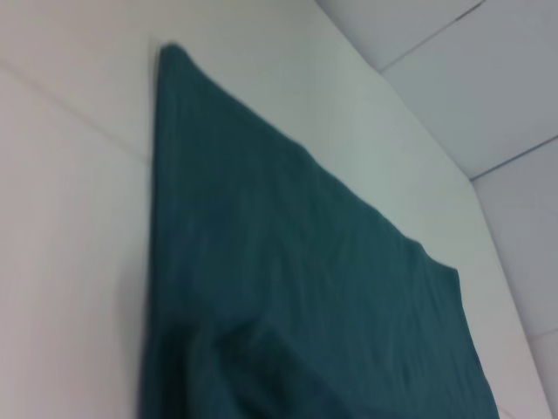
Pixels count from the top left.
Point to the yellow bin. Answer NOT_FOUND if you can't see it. NOT_FOUND
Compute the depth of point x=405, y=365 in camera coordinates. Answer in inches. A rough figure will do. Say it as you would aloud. twenty inches
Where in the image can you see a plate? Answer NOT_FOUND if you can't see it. NOT_FOUND
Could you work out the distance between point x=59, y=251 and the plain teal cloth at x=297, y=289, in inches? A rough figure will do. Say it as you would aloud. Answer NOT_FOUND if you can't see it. eight inches
